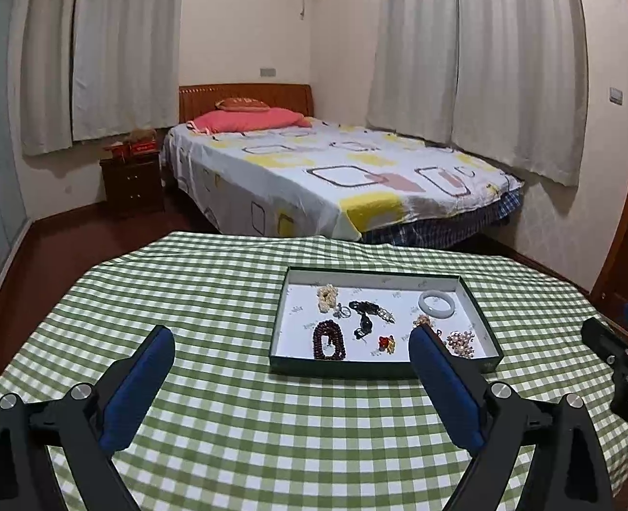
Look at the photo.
the point at (x=86, y=97) camera distance (centimetres) = 150.9
the point at (x=285, y=246) depth (from camera) (centimetres) = 66.3
the point at (x=75, y=107) distance to camera (centimetres) = 147.3
3D distance between the point at (x=204, y=59) and the point at (x=75, y=107) (centimetres) = 119.3
the point at (x=270, y=310) vs the point at (x=204, y=59) nearer = point at (x=270, y=310)
the point at (x=468, y=324) distance from lens (centimetres) = 45.8
the point at (x=209, y=286) distance from viewpoint (centimetres) = 52.1
